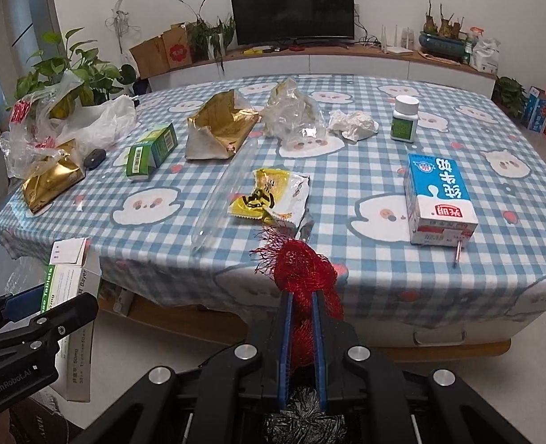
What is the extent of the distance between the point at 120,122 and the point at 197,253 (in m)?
0.48

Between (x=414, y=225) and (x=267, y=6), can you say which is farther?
(x=267, y=6)

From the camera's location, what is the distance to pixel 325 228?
0.29m

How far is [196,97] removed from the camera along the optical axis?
2.163 feet

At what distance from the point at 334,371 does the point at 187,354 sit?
2.398ft

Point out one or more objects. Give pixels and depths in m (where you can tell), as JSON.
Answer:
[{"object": "pill bottle", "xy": [404, 119], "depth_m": 0.362}, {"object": "checked tablecloth", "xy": [365, 227], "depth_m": 0.283}, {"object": "yellow snack wrapper", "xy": [269, 195], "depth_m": 0.324}, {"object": "green box", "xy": [151, 153], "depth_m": 0.405}, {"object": "clear plastic tube", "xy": [227, 195]}, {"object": "black bag", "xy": [305, 428], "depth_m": 0.491}]

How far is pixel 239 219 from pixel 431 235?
0.21m

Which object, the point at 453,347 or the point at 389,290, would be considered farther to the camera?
the point at 453,347

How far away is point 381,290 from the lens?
242mm

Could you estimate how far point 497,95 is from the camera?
3.890 feet

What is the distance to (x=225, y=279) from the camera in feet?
0.94

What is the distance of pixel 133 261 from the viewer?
1.017 ft

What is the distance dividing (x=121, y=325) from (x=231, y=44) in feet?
5.55

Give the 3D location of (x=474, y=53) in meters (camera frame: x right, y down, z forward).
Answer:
(1.144, -1.027, 1.065)

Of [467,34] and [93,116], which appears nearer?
[93,116]

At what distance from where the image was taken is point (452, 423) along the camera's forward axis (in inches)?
1.50

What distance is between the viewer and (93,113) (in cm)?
56.2

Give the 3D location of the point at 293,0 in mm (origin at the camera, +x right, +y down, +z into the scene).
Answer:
(73, -1297, 1222)
